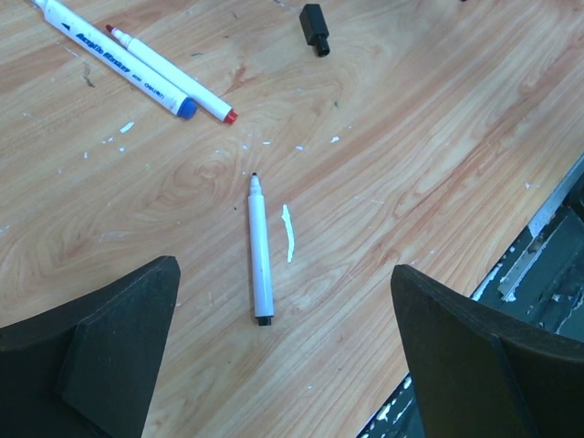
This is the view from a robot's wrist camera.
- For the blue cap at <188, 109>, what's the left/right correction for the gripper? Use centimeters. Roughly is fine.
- Left by 6 cm
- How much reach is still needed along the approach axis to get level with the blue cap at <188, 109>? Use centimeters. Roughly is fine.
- 11 cm
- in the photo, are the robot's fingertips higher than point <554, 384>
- Yep
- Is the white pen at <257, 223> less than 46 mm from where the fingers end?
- Nope
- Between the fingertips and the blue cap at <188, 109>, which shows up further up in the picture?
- The blue cap at <188, 109>
